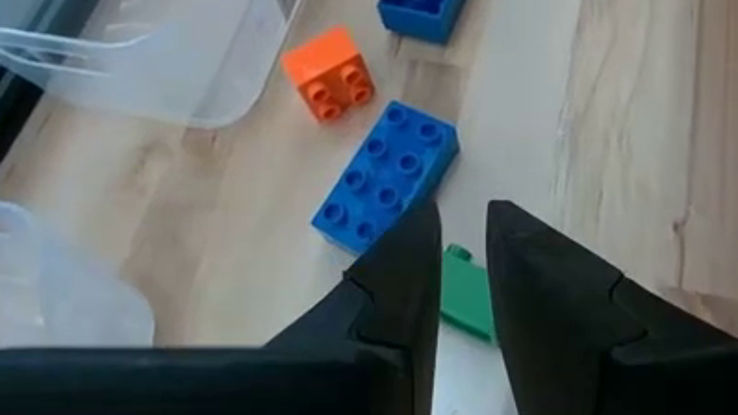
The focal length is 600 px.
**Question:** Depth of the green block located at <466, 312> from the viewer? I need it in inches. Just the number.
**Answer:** 8.1

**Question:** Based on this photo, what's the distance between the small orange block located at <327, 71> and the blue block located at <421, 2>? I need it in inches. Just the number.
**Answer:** 2.3

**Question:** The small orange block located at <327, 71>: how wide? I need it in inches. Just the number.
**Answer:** 1.2

